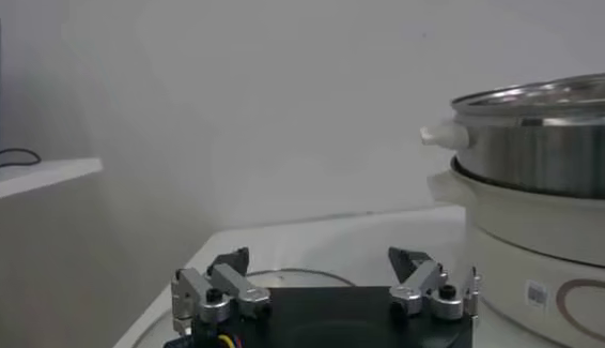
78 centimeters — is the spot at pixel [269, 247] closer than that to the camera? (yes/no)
Yes.
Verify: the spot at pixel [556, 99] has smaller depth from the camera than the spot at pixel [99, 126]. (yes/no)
Yes.
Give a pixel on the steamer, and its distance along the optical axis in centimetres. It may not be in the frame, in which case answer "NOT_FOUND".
[556, 142], 26.0 centimeters
